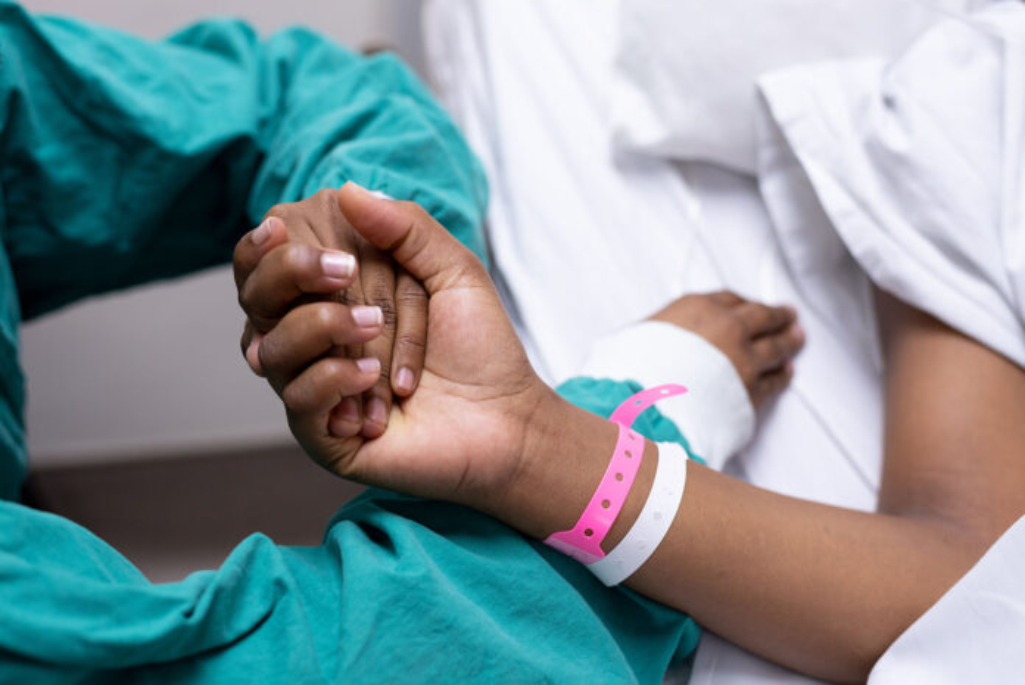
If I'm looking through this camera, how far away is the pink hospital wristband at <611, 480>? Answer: I'd say 45.2 cm.
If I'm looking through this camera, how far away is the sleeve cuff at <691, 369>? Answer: I'd say 55.1 cm.
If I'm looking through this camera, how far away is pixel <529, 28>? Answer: I'd say 72.8 cm.
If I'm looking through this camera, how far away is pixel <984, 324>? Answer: I'd say 54.0 cm.
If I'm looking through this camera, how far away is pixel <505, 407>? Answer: I'd say 44.2 cm.
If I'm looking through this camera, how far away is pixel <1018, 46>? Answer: I'd say 57.1 cm.
